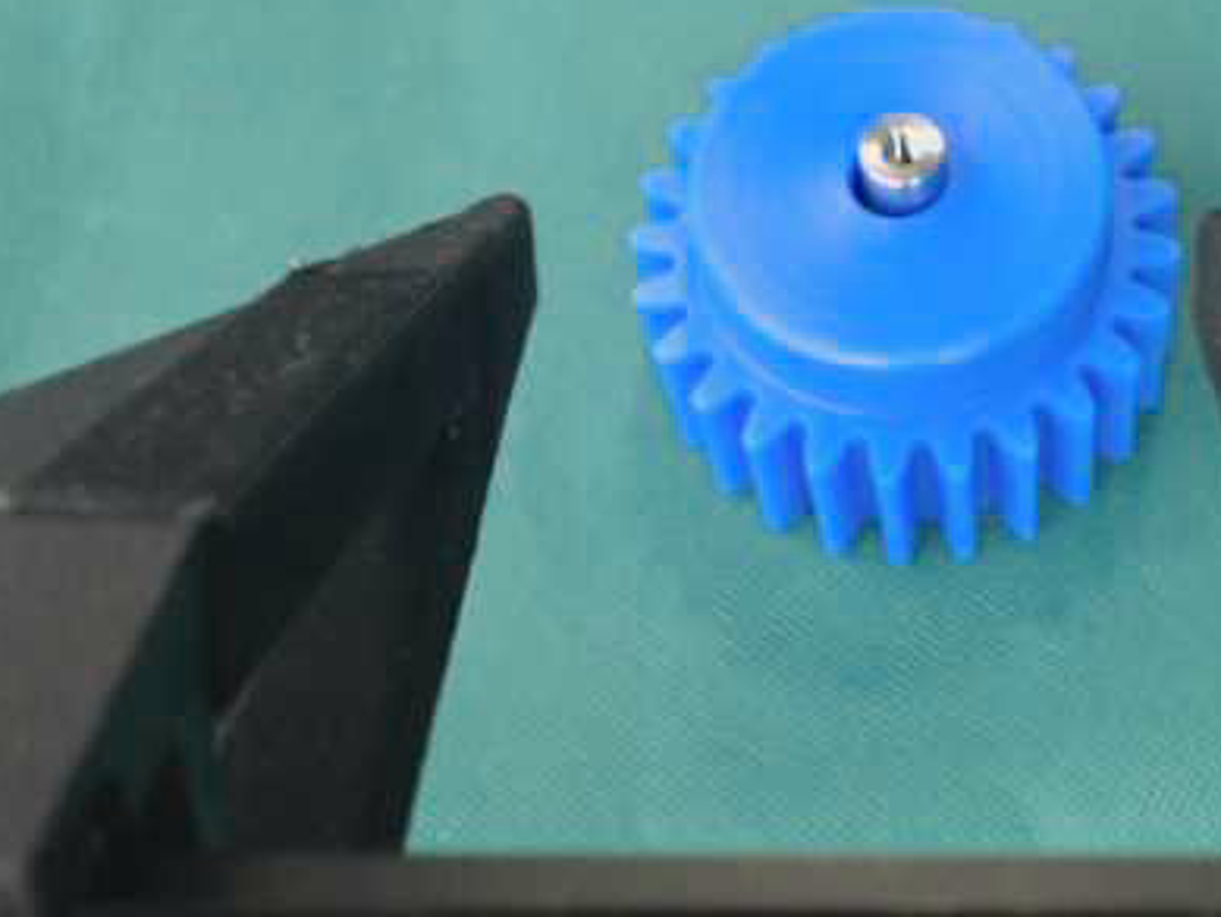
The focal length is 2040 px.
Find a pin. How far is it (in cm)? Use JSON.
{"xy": [896, 161], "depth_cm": 27.7}
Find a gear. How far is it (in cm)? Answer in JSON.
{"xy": [905, 274], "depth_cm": 27.3}
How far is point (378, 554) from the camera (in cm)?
12.7
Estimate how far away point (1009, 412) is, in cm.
27.7
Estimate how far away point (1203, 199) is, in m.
0.327
